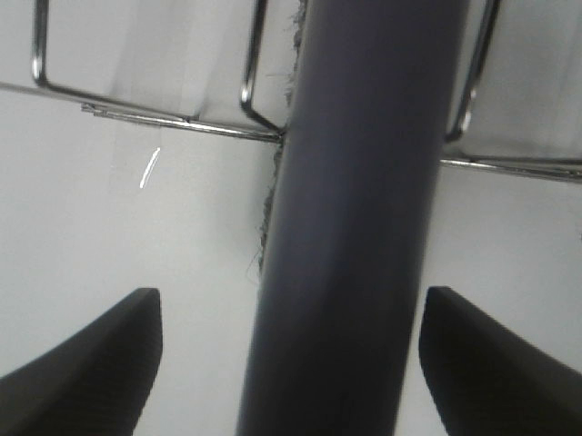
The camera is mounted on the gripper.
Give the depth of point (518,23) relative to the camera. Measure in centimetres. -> 17.9
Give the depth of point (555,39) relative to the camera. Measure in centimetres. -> 18.0
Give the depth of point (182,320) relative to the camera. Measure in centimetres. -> 20.7
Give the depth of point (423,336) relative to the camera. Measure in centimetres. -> 11.9
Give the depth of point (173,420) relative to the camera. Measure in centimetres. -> 21.6
